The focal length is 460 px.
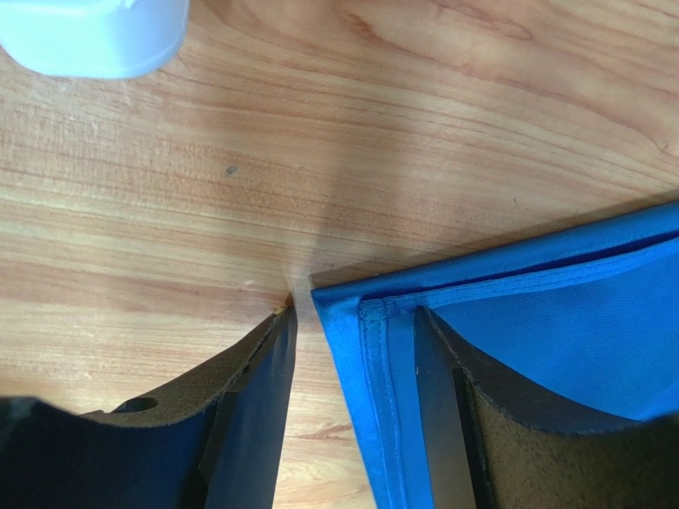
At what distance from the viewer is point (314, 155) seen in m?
0.123

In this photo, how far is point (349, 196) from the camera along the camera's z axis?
0.131 meters

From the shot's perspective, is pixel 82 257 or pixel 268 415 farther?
pixel 82 257

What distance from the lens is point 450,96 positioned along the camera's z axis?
0.392ft

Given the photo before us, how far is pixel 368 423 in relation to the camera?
0.605 feet

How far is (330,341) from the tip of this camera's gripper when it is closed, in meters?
0.014

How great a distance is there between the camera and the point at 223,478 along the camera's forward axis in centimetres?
6.9

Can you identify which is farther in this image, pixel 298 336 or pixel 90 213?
pixel 298 336

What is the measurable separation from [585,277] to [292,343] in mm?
103

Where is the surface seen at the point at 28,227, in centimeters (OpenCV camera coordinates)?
(-8.1, -0.7, 12.2)

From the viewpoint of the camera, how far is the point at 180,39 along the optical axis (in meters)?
0.079

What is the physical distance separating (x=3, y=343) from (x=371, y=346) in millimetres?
114

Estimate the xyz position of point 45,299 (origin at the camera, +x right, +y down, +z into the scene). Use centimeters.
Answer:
(-8.5, 1.3, 13.5)

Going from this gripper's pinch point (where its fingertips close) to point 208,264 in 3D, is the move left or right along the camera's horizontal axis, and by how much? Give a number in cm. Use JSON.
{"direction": "left", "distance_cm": 4.3}

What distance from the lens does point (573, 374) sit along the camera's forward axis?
0.632 ft

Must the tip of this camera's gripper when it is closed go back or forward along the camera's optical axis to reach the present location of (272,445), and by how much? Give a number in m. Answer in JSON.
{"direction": "back", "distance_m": 0.040}

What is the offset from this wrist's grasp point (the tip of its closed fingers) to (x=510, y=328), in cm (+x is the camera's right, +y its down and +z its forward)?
(5.9, 0.7, 2.0)

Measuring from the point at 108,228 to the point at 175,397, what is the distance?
0.068 metres

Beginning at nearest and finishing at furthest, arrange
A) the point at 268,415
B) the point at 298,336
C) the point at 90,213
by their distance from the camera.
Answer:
the point at 268,415 < the point at 90,213 < the point at 298,336

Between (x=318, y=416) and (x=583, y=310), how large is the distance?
112 mm

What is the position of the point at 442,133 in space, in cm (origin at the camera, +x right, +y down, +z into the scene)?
(2.8, -3.3, 12.5)

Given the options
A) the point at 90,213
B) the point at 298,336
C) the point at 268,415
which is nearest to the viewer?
the point at 268,415

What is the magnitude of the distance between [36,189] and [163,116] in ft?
0.124

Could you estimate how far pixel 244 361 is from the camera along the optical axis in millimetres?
95

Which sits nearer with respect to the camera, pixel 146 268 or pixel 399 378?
pixel 146 268

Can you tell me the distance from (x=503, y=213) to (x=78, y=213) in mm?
122

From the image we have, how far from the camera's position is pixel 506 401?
74 millimetres
